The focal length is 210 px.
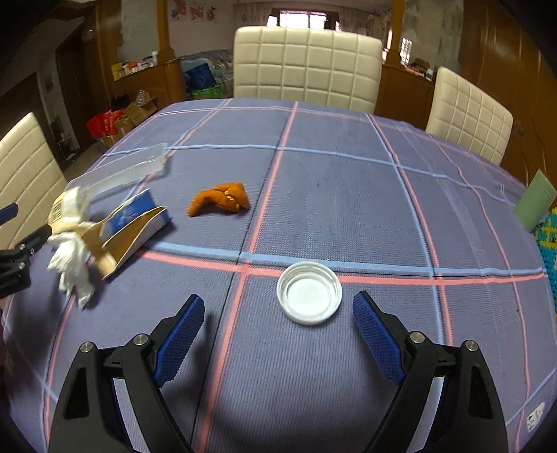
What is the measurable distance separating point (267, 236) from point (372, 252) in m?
0.084

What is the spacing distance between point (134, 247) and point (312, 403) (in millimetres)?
167

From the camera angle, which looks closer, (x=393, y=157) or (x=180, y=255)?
(x=180, y=255)

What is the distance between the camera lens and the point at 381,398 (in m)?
0.090

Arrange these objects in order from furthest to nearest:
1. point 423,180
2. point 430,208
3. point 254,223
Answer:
point 423,180, point 430,208, point 254,223

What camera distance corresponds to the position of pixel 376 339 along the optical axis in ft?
0.268

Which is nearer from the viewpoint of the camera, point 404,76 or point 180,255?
point 180,255

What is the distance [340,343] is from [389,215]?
0.423ft

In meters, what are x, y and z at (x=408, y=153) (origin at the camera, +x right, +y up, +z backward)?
(0.203, 0.130, -0.272)

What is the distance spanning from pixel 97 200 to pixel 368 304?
11.64 inches

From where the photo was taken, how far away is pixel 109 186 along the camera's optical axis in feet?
0.670

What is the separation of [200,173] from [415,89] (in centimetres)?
193.0

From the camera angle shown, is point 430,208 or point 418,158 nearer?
point 430,208

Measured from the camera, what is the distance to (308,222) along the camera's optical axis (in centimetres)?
17.5

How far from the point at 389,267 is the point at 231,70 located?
14.461 feet

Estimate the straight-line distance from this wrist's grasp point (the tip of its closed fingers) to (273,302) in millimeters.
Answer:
7

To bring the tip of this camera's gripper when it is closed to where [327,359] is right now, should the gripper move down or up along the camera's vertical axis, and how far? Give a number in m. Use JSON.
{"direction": "down", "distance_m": 0.035}

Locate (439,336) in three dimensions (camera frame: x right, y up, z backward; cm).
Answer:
(11.8, -7.3, -11.1)

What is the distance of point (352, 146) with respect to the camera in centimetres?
26.6

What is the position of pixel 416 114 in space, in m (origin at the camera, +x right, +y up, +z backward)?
(1.189, 1.058, -1.328)

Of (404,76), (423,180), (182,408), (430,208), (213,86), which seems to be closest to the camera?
(182,408)

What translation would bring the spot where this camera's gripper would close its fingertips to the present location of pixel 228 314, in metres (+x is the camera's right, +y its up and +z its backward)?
(-0.032, -0.012, 0.004)

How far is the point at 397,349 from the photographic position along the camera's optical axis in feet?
0.210

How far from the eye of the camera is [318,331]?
120 millimetres

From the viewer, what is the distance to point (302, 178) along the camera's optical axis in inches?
8.34

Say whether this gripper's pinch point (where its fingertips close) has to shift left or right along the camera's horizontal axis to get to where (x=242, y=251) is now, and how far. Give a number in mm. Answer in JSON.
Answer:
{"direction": "left", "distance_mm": 27}

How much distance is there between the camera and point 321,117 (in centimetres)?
33.1
